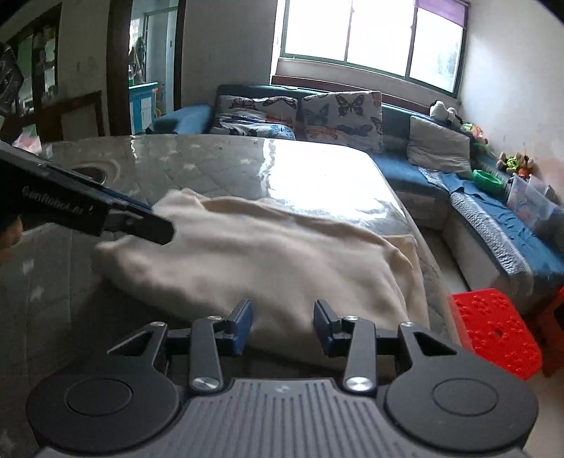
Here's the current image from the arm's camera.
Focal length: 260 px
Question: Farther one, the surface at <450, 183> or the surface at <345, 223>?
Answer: the surface at <450, 183>

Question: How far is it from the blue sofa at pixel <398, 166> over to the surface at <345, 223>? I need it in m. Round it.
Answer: 1.6 m

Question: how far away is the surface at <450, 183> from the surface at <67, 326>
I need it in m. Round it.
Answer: 1.9 m

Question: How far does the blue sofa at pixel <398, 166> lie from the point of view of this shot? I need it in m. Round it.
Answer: 1.6 m

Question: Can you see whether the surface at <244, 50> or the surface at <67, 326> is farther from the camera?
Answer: the surface at <244, 50>

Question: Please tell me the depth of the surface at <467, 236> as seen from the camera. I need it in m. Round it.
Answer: 1.2 m

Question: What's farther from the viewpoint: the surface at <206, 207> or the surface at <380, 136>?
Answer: the surface at <380, 136>

